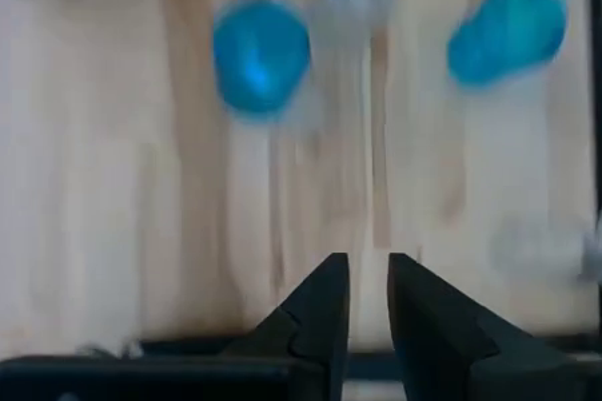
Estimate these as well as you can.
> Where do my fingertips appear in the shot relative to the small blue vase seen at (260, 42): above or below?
Below.
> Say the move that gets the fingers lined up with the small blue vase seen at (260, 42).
Left by 0.055 m and up by 0.055 m.
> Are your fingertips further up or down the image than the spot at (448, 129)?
Down.
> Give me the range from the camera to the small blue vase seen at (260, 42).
0.264 m.
